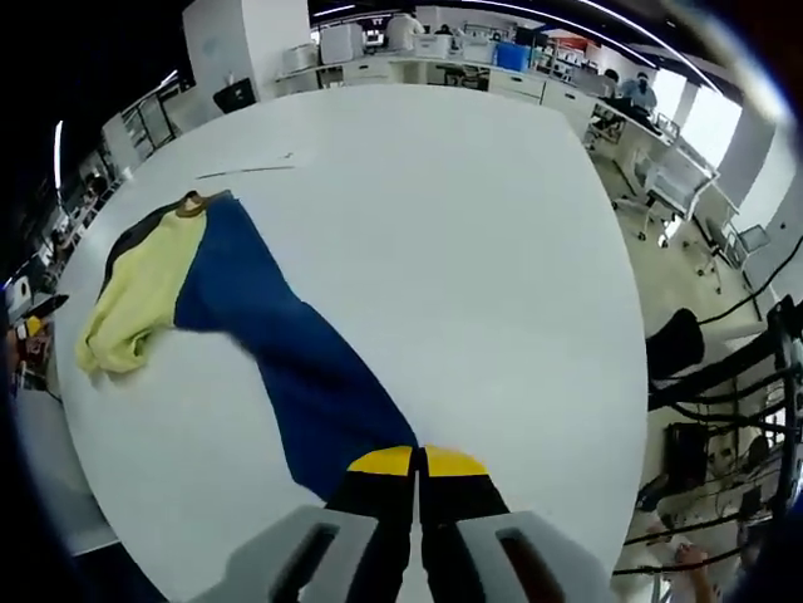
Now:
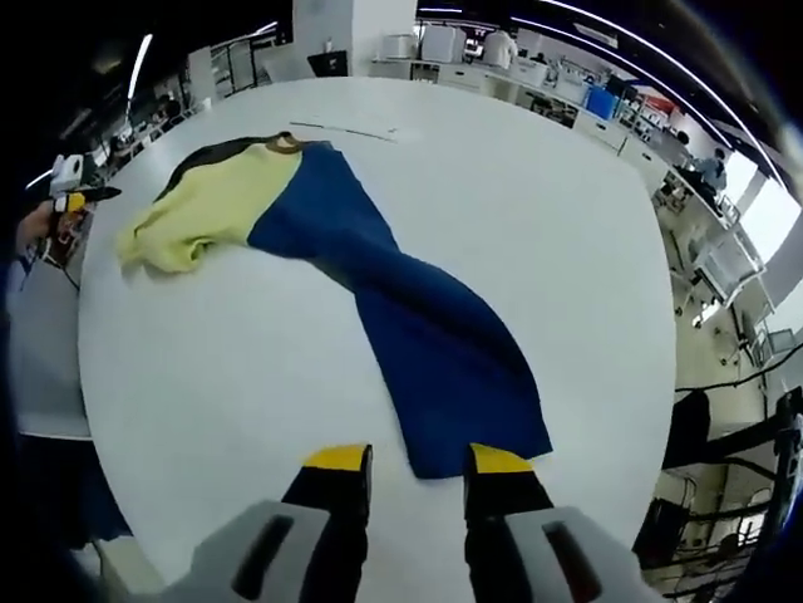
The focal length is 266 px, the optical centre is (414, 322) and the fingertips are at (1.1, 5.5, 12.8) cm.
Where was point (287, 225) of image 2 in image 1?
[201, 300]
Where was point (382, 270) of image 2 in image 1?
[272, 328]
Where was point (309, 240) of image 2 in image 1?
[220, 311]
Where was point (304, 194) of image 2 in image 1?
[210, 260]
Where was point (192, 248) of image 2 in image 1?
[133, 345]
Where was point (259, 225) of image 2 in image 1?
[179, 306]
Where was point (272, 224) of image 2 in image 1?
[190, 302]
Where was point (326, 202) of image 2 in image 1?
[229, 265]
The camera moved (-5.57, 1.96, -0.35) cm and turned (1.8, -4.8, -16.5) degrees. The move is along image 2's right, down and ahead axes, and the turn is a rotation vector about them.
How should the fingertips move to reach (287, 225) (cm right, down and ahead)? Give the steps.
Match in image 1: (201, 300)
Lens distortion: too large to triangulate
Depth by eye ≈ 21.0 cm
Right of the camera ≈ -11.5 cm
Down from the camera ≈ -8.8 cm
Offset = (right, down, depth) − fingertips = (-11.5, -8.8, 21.0) − (1.1, 5.5, 12.8) = (-12.6, -14.3, 8.2) cm
Between the fingers? no
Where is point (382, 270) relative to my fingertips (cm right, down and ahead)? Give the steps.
Match in image 1: (272, 328)
Lens distortion: too large to triangulate
Depth by eye ≈ 18.6 cm
Right of the camera = (x − centre x) × depth ÷ focal length = (382 − 414) × 18.6 ÷ 266 = -2.2 cm
Down from the camera = (y − centre y) × depth ÷ focal length = (270 − 322) × 18.6 ÷ 266 = -3.6 cm
Offset = (right, down, depth) − fingertips = (-2.2, -3.6, 18.6) − (1.1, 5.5, 12.8) = (-3.3, -9.1, 5.8) cm
Between the fingers? no
